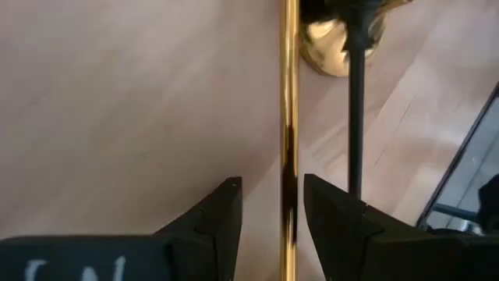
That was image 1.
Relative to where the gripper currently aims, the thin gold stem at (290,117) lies 0.5 cm to the right and 3.1 cm up.
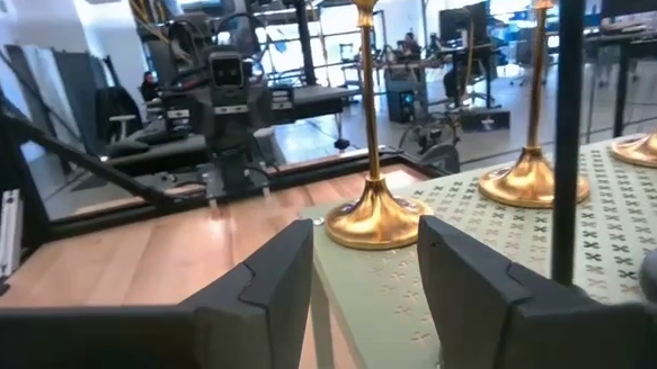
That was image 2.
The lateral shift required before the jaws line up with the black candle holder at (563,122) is 4.7 cm to the right.
